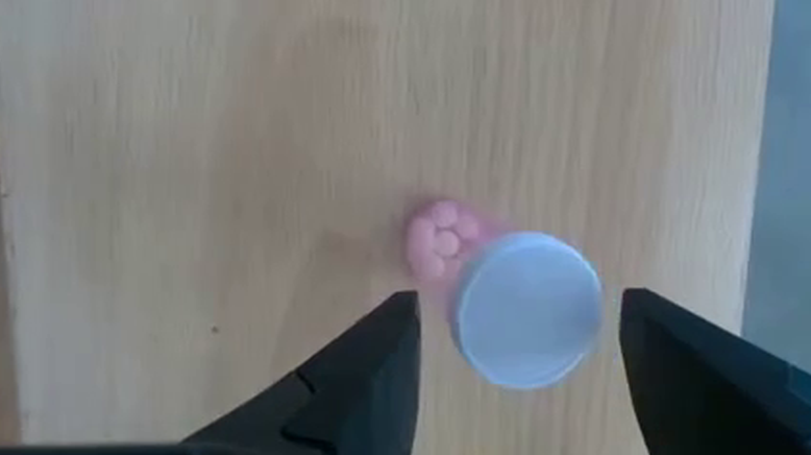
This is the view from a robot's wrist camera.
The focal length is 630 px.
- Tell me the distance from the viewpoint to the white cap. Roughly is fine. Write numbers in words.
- Ten centimetres
